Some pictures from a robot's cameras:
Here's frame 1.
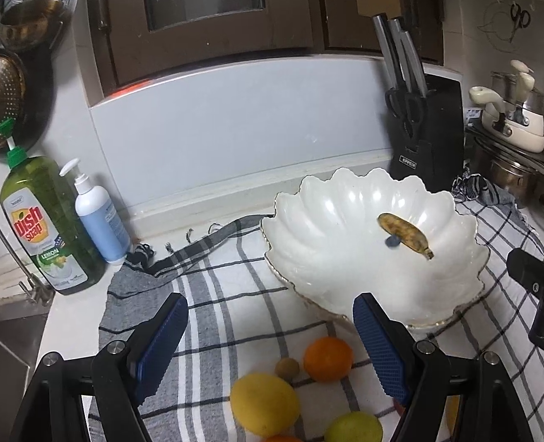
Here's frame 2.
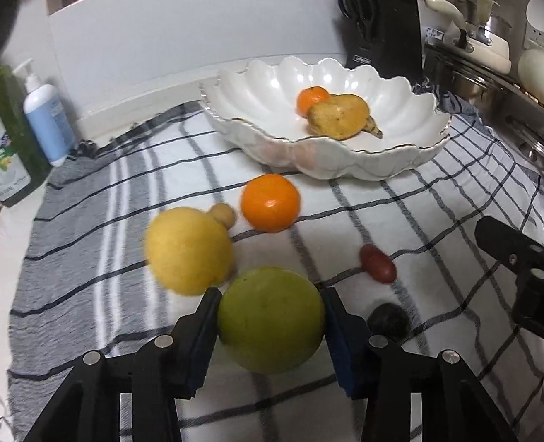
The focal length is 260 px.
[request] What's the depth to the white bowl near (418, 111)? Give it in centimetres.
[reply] 26.9 cm
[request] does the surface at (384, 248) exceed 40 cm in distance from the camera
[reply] No
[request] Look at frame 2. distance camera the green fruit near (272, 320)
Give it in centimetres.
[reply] 8.6 cm
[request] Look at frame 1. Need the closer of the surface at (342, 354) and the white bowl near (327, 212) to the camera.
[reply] The surface at (342, 354)
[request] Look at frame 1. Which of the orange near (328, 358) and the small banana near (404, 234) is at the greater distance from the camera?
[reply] The small banana
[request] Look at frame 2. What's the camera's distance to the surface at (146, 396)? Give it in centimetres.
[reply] 4.8 cm
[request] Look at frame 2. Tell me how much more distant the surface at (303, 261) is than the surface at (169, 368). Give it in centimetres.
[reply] 11.7 cm
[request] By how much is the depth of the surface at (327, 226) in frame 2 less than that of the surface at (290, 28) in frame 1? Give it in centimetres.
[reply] 12.0 cm
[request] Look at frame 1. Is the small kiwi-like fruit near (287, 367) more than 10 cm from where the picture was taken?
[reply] Yes
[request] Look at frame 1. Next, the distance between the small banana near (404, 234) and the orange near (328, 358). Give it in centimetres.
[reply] 20.8 cm
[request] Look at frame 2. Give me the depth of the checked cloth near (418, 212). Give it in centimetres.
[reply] 21.1 cm
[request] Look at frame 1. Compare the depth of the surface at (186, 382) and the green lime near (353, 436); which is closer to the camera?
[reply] The green lime near (353, 436)
